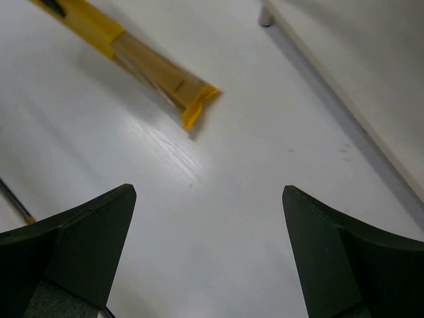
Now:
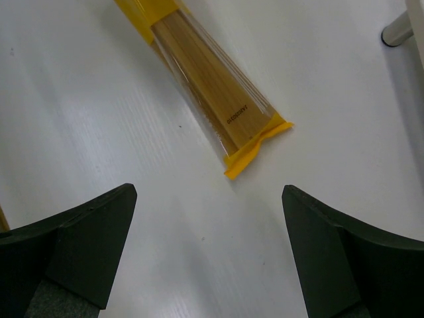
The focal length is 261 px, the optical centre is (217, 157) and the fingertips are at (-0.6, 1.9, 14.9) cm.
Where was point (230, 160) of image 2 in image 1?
[183, 117]
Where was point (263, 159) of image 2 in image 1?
[207, 116]
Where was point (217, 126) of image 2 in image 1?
[168, 96]
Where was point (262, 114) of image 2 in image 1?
[196, 84]
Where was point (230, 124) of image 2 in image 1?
[176, 93]
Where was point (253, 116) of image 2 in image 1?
[190, 86]
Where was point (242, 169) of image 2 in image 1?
[193, 122]
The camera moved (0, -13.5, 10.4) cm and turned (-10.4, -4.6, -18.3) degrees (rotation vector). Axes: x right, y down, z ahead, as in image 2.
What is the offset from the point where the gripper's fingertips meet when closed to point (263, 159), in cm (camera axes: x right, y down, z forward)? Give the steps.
In image 1: (207, 116)
Lens distortion: small
Without the rotation = (207, 116) rotated by (10.4, 4.6, 18.3) degrees = (250, 68)
Disparity in y = 68 − 159 = -91 px
Pixels from centre = 68 − 157 = -89 px
Depth = (focal length × move down − pixels from centre × move ahead) / disparity = (261 × (-13.5) − (-89) × 10.4) / (-91) = (-3523.5 − (-925.6)) / (-91) = -2597.9 / (-91) = 28.5 cm
Right of the camera = (x − centre x) × depth / focal length = (263 − 217) × 28.5 / 261 = 5.0 cm
Down from the camera = (y − centre y) × depth / focal length = (159 − 157) × 28.5 / 261 = 0.2 cm
From the fingertips = (right, down, depth) − fingertips = (5.0, 0.2, 28.5) − (-0.6, 1.9, 14.9) = (5.6, -1.7, 13.6) cm
Between the fingers? no
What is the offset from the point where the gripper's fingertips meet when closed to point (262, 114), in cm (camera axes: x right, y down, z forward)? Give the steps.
In image 1: (196, 84)
Lens distortion: small
Without the rotation = (196, 84) rotated by (10.4, 4.6, 18.3) degrees = (250, 31)
Disparity in y = 31 − 114 = -83 px
Pixels from centre = 31 − 157 = -126 px
Depth = (focal length × move down − pixels from centre × move ahead) / disparity = (261 × (-13.5) − (-126) × 10.4) / (-83) = (-3523.5 − (-1310.4)) / (-83) = -2213.1 / (-83) = 26.7 cm
Right of the camera = (x − centre x) × depth / focal length = (262 − 217) × 26.7 / 261 = 4.6 cm
Down from the camera = (y − centre y) × depth / focal length = (114 − 157) × 26.7 / 261 = -4.4 cm
From the fingertips = (right, down, depth) − fingertips = (4.6, -4.4, 26.7) − (-0.6, 1.9, 14.9) = (5.2, -6.3, 11.8) cm
Between the fingers? no
